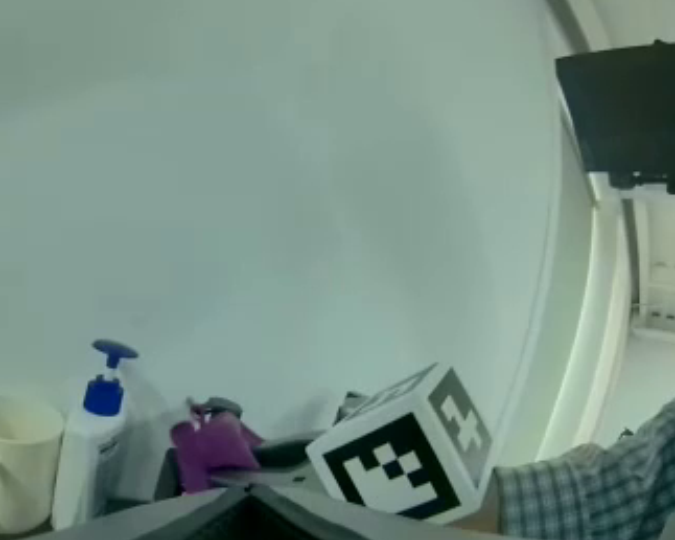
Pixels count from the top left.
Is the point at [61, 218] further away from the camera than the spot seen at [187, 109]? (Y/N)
N
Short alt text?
Mug, pump bottle and marker cube by a pale surface
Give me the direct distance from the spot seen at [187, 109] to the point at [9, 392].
12.8 in
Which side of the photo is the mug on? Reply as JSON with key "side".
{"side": "left"}
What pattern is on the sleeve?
Plaid checks
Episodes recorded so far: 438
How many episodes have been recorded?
438 episodes
